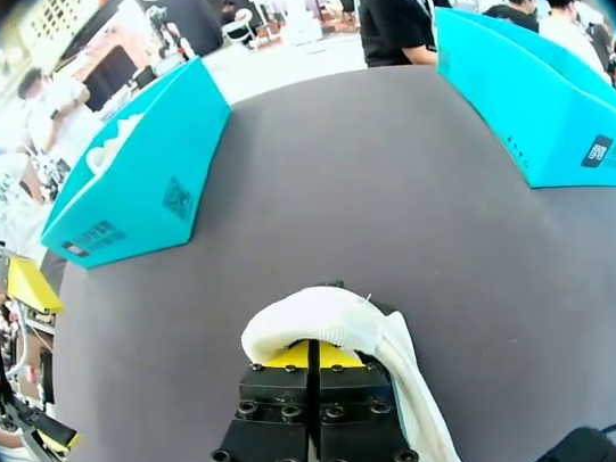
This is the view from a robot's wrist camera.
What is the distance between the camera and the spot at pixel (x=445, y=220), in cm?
Roughly 19.5 cm from the viewpoint.
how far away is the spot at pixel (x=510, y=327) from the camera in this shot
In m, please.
About 0.131 m from the camera.
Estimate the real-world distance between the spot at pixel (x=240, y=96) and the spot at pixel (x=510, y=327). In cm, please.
Somewhere around 271.7 cm.
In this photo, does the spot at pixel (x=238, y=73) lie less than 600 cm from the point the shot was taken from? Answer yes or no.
yes
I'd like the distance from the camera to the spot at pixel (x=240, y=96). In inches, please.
Depth: 86.6 in.
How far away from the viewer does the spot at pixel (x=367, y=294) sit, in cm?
Its depth is about 18.4 cm.
